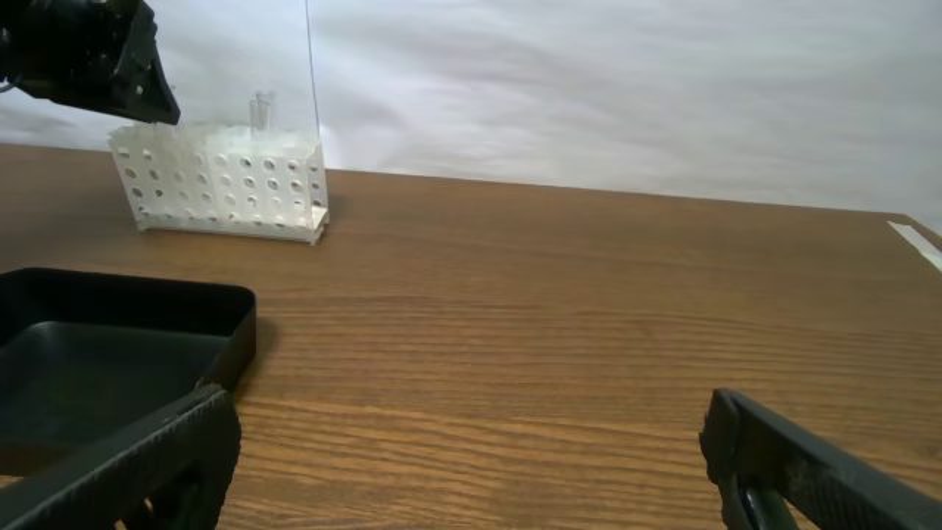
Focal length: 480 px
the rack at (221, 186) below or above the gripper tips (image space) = above
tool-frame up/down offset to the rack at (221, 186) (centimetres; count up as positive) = -6.9
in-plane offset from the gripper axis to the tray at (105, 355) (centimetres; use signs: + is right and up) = (-25.4, -13.4)
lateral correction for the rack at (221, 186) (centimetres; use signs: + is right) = -23.5
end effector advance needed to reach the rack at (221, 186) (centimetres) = 34.9
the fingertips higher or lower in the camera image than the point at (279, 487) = higher
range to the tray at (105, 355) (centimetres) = 32.9
